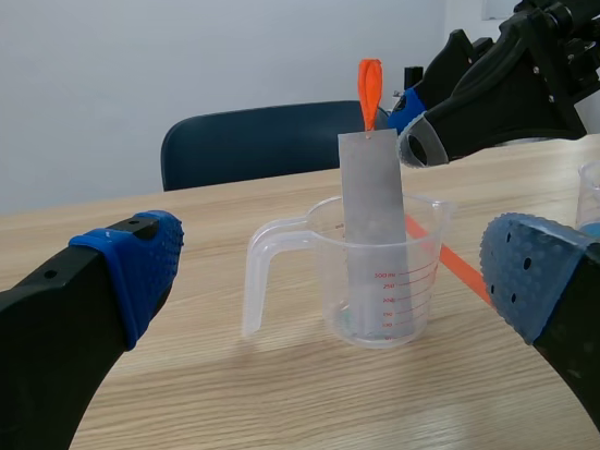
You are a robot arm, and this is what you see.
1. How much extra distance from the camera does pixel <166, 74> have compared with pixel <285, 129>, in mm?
308 millimeters farther.
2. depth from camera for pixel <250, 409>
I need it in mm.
Roughly 248 millimeters.
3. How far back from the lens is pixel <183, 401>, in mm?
About 256 millimeters from the camera.
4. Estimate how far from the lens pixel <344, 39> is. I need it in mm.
Roughly 1656 millimeters from the viewpoint.
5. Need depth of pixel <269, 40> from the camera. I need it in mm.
It's 1375 millimeters away.
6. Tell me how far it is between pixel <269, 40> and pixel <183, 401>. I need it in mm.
They're about 1317 millimeters apart.
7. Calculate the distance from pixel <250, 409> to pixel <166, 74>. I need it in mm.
Around 1067 millimeters.
